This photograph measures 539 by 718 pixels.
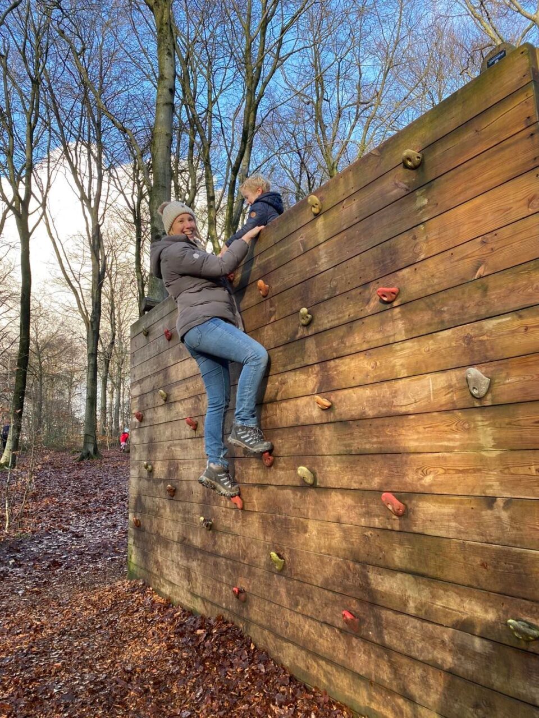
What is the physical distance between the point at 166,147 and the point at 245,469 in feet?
21.1

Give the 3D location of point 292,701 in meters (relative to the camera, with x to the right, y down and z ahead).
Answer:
(0.13, 1.88, 2.73)

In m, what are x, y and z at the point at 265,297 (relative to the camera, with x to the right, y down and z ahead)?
(-0.03, -0.43, 3.42)

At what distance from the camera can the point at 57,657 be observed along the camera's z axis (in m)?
3.93

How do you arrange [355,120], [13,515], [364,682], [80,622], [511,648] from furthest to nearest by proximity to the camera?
1. [355,120]
2. [13,515]
3. [80,622]
4. [364,682]
5. [511,648]

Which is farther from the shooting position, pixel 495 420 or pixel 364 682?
pixel 364 682

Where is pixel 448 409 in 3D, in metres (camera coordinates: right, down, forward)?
(0.74, 0.21, 2.06)

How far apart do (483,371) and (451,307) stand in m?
0.31

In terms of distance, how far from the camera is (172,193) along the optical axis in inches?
606

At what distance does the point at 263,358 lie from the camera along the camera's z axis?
125 inches

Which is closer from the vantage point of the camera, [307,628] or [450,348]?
[450,348]

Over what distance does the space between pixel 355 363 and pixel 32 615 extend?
14.9 ft

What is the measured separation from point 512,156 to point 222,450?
2484 millimetres

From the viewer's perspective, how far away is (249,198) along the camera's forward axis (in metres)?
3.69

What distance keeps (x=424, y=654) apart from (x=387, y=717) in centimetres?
44

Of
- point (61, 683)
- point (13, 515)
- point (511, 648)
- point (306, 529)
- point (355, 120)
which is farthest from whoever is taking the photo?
point (355, 120)

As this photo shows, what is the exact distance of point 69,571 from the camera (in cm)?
671

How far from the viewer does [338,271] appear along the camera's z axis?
2.74m

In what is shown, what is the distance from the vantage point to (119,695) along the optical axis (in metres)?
3.26

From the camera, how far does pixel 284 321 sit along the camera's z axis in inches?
126

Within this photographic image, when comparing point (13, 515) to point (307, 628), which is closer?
point (307, 628)

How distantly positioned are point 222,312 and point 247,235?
1.86 feet

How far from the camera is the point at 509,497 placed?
72.0 inches
